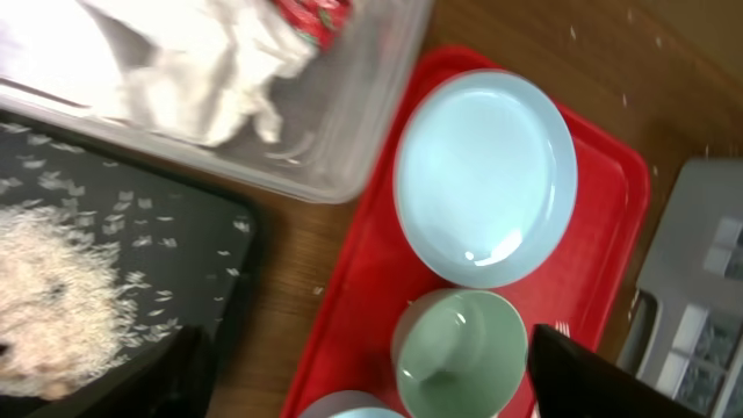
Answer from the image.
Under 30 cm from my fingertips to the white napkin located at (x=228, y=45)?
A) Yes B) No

A

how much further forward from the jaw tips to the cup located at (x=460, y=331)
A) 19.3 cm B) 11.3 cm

A

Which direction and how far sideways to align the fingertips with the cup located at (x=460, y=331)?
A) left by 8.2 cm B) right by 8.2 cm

B

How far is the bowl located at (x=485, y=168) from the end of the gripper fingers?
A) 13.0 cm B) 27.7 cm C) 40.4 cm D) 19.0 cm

B

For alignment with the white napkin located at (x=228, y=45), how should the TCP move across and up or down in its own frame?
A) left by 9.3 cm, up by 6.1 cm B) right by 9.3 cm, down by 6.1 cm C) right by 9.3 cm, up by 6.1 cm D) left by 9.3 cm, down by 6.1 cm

A

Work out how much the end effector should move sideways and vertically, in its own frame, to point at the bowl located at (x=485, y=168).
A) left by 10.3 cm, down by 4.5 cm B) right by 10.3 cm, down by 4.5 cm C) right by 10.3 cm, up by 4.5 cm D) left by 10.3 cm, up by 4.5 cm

B

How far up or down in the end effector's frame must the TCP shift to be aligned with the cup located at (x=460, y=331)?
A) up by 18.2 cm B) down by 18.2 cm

B

